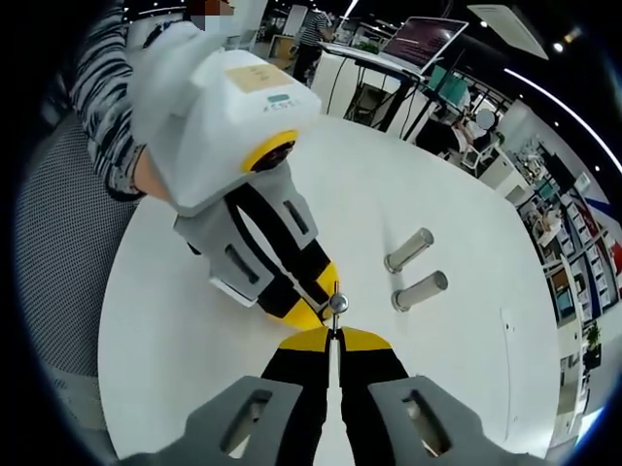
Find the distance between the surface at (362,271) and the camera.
22 centimetres
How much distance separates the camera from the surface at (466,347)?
20 centimetres
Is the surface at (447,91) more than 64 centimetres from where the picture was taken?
yep
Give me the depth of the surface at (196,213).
9 centimetres
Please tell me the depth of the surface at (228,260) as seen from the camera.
10 centimetres
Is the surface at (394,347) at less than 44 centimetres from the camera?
yep
